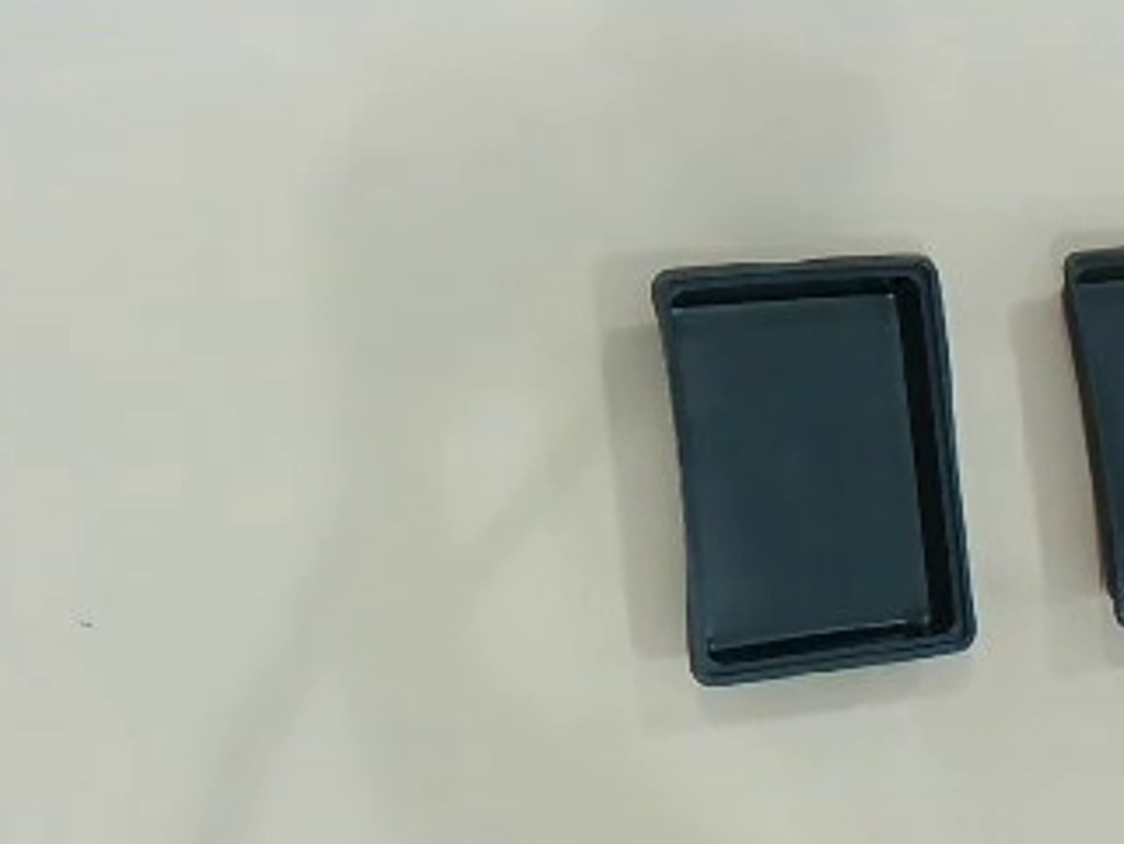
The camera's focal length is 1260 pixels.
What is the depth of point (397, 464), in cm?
57.5
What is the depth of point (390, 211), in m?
0.567
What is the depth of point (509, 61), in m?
0.571
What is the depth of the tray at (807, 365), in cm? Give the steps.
Real size ≈ 18.9 cm
Edges: (795, 263), (833, 667)
Size in the image = √((833 − 795)² + (667 − 263)²) = 406 px
Distance = focal length × real size / size in the image = 1260 × 18.9 / 406 = 58.7 cm
